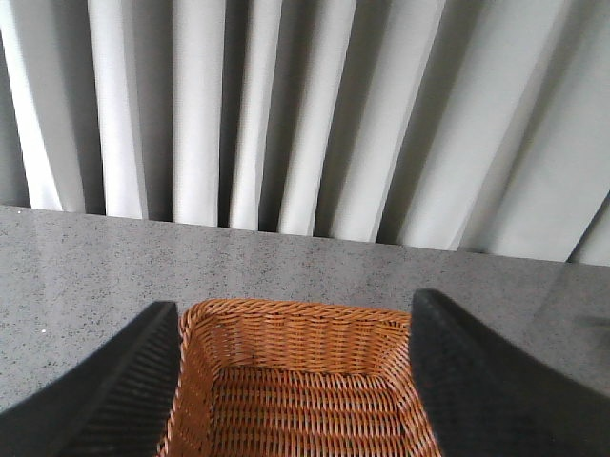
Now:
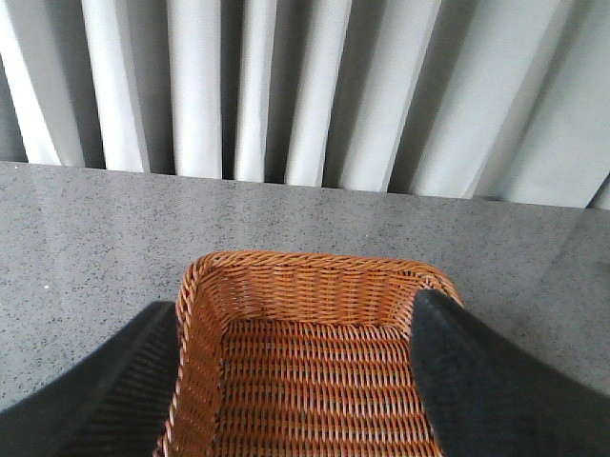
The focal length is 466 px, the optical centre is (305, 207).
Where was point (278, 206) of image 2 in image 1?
[271, 254]
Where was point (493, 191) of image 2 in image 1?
[477, 244]
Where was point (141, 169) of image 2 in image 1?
[140, 216]
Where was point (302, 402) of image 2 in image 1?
[290, 450]
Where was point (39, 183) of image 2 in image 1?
[41, 228]
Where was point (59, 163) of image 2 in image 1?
[61, 208]
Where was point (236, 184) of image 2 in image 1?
[231, 232]
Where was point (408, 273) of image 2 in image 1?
[394, 324]
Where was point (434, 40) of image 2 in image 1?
[419, 104]
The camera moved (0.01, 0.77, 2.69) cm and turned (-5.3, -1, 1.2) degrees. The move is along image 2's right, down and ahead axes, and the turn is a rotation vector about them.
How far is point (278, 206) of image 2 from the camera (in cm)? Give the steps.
Match in image 1: (271, 254)
Lens distortion: small
With the camera's turn undone = (271, 254) rotated by (5.3, 1, -1.2) degrees = (280, 211)
Parallax in y = 211 − 206 = 5 px, too small to triangulate
Depth by eye ≈ 60.6 cm
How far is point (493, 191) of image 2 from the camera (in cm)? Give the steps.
Match in image 1: (477, 244)
Lens distortion: small
With the camera's turn undone = (477, 244) rotated by (5.3, 1, -1.2) degrees = (486, 197)
Parallax in x = 486 − 493 = -7 px, too small to triangulate
Depth by eye ≈ 70.8 cm
